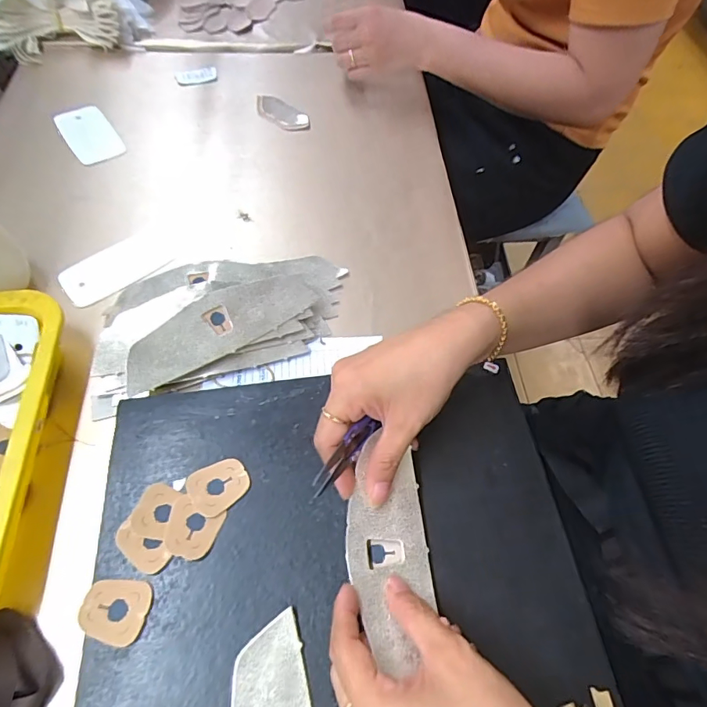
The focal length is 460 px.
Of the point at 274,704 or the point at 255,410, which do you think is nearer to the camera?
the point at 274,704

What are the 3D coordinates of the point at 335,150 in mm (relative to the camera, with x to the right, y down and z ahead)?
(-21, -237, 541)

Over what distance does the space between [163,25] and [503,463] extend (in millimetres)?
716

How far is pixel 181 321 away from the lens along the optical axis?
0.367 m

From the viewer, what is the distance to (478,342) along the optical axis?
29.4 centimetres

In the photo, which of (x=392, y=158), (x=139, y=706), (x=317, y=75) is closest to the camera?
(x=139, y=706)

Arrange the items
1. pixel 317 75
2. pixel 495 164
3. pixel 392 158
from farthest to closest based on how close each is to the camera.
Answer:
pixel 495 164 → pixel 317 75 → pixel 392 158

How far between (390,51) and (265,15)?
0.239 m

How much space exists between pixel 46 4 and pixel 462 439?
29.70 inches

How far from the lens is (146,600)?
0.914 feet

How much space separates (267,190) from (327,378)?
0.258 m

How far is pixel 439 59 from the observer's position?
55.5 cm

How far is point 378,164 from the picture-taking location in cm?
53.5

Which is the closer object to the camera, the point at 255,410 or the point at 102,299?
the point at 255,410

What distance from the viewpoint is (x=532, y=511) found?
0.319m

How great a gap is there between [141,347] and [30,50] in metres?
0.525

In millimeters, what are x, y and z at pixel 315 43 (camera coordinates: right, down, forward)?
(-52, -427, 638)

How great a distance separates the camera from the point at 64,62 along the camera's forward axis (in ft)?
1.978

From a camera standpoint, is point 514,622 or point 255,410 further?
point 255,410

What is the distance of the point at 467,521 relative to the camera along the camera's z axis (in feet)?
1.023

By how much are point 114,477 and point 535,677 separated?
0.957 feet

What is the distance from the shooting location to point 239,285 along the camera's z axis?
15.20 inches

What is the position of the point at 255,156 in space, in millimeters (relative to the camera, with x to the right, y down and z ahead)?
(-114, -229, 536)
